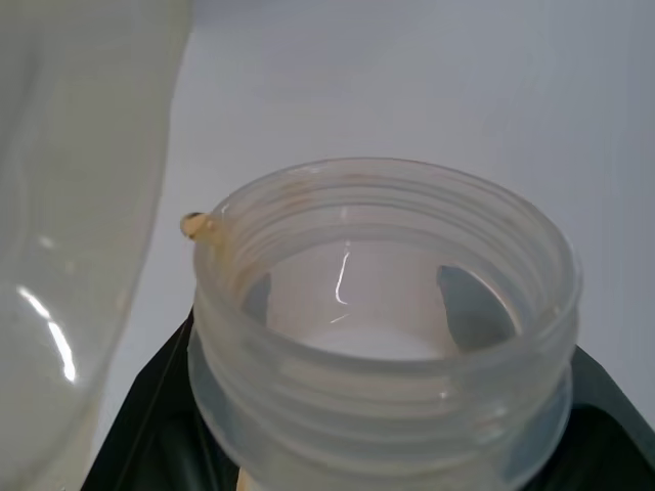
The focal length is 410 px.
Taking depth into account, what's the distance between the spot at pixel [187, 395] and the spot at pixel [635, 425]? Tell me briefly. Somewhere around 3 inches.
